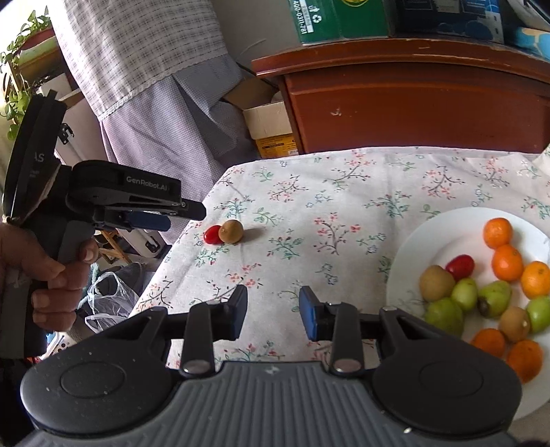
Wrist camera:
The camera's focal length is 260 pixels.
- From the camera, which is not to the left of the other, the brown fruit at (232, 231) or the red tomato at (461, 267)?
= the red tomato
- Swiping on a touchscreen showing this image from the red tomato at (461, 267) straight over to the cherry tomato at (210, 236), would the swipe go left or right?
= left
